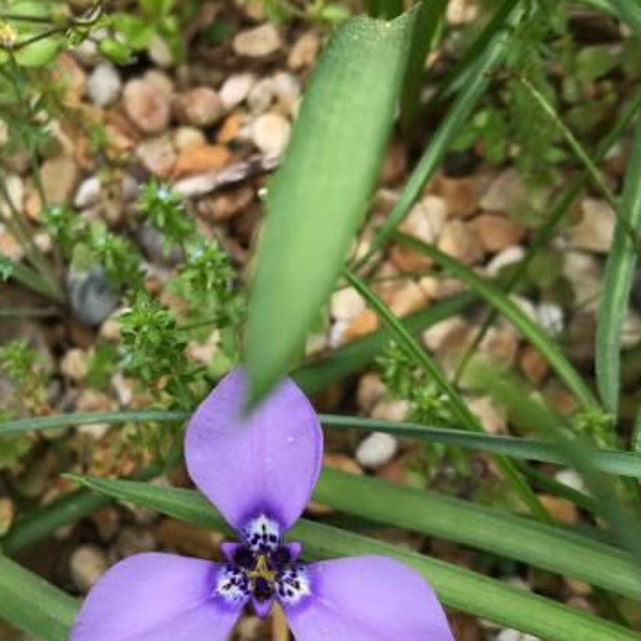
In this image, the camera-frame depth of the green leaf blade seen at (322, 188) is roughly 18.9cm.
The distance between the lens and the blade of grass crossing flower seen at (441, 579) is 24.3cm.
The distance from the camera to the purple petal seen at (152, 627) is 23.6cm.
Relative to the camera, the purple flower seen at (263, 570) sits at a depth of 24.5cm.
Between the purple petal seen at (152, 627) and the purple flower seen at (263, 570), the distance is 1.8cm.
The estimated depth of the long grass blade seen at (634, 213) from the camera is 27.8cm.
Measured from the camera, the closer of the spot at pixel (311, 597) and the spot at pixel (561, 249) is the spot at pixel (311, 597).
